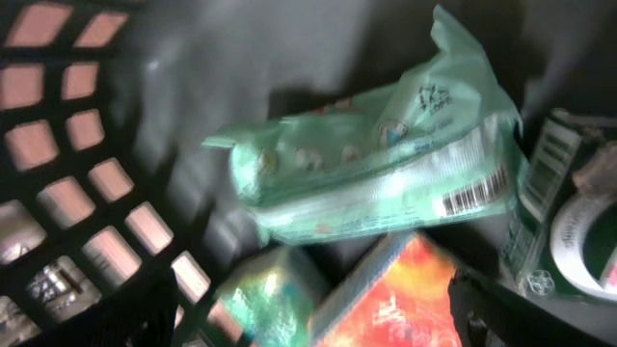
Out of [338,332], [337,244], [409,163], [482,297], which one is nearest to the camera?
[482,297]

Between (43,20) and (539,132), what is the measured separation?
0.605ft

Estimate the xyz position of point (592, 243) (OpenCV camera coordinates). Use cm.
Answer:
(8.9, 2.2, 9.8)

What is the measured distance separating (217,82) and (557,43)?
5.35 inches

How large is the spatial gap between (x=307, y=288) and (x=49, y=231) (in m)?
0.119

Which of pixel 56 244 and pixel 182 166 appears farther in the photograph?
pixel 182 166

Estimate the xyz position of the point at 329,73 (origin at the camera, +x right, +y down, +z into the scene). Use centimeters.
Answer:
(0.8, -4.3, 13.3)

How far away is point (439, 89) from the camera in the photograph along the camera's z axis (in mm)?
95

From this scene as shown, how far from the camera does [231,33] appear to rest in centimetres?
13.8

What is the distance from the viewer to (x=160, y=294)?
0.089 metres

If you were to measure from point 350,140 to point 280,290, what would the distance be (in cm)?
8.7

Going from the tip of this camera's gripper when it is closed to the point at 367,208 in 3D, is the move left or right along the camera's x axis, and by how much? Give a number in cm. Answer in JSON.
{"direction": "right", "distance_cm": 2.0}

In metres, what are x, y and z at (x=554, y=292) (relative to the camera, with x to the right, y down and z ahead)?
(0.085, 0.041, 0.108)

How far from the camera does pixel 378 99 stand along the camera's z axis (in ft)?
0.375

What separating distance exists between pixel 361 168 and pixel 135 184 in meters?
0.131

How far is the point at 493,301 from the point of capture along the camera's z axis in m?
0.071

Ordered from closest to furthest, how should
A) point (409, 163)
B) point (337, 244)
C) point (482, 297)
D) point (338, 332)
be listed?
point (482, 297), point (409, 163), point (338, 332), point (337, 244)

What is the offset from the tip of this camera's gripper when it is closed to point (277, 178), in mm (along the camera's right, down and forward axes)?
(-11, -32, 20)

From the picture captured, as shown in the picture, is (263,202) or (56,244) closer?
(263,202)

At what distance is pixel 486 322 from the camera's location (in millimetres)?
71

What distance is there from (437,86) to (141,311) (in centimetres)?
10.4

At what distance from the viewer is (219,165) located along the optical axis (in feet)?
0.555

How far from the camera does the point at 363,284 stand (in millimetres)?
129

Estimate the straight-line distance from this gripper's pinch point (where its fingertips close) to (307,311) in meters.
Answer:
0.070

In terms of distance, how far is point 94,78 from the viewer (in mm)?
145

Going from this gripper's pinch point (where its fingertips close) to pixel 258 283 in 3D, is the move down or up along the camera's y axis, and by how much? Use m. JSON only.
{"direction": "down", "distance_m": 0.021}

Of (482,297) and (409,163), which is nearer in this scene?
(482,297)
